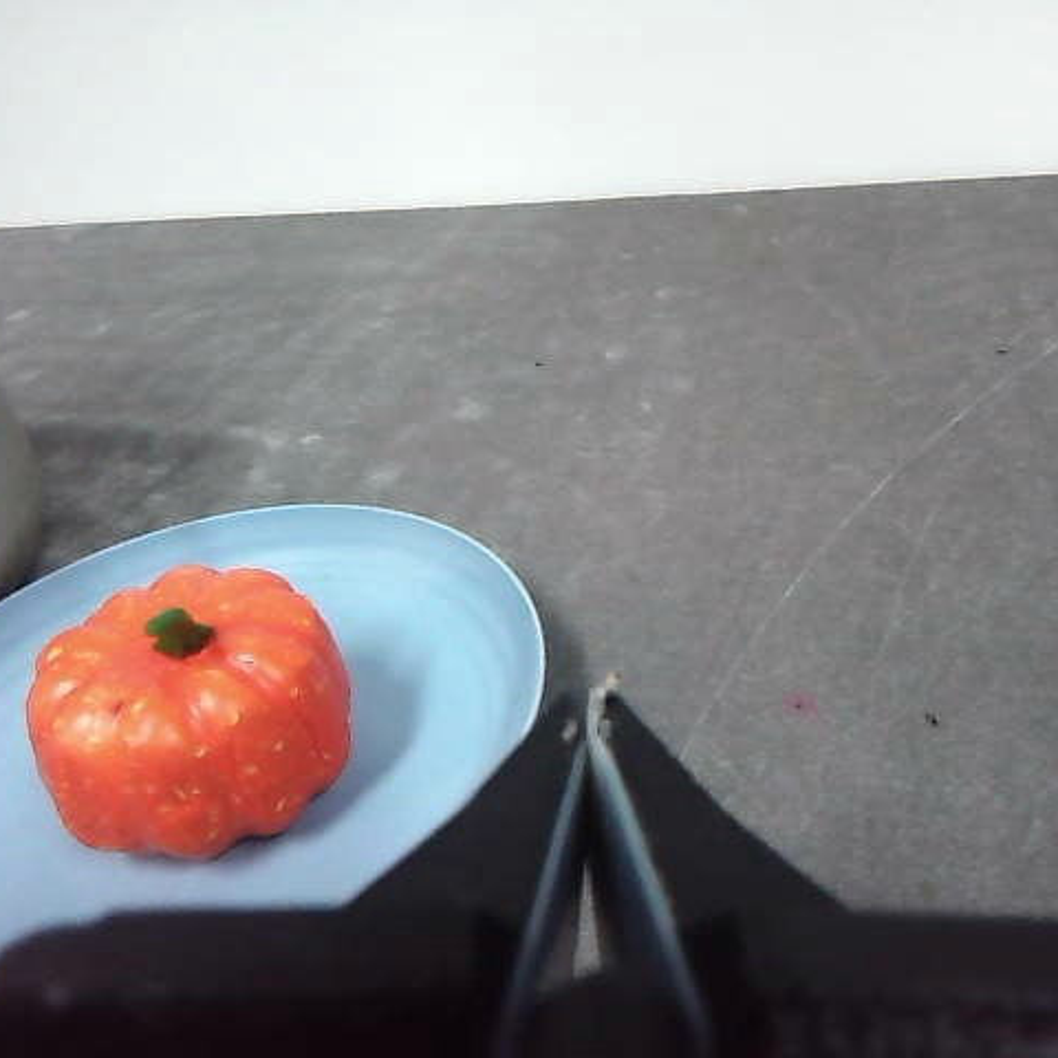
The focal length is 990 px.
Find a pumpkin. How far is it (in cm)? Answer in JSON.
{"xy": [188, 710], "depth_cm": 23.9}
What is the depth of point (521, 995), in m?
0.078
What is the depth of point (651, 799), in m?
0.098
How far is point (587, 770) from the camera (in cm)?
10.8
